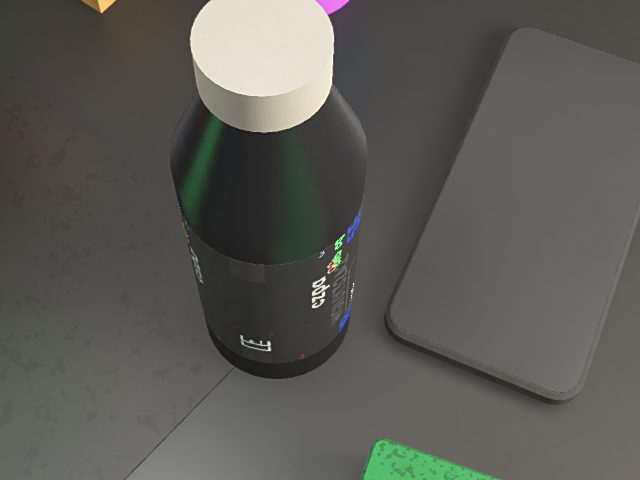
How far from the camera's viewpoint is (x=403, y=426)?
0.31 m

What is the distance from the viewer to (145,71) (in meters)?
0.38

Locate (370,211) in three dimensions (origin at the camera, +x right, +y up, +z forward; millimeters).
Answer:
(18, 10, 351)

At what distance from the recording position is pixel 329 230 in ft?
0.78

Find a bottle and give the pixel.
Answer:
(270, 185)

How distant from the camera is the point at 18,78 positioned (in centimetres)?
37.4

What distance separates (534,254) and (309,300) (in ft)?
0.33

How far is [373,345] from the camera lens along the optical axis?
0.33m

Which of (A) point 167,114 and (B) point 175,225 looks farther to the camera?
(A) point 167,114

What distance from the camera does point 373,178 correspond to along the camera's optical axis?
35.7 cm

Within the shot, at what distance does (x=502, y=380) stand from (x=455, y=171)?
7.8 cm

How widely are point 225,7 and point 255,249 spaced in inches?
2.35

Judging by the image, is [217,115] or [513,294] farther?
[513,294]

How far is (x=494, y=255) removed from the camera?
0.33 m

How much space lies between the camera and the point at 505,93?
36.5 cm

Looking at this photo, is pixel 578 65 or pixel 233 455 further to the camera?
pixel 578 65

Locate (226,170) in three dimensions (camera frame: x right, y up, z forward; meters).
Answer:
(-0.021, 0.016, 0.221)

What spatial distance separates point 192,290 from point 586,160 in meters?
0.15
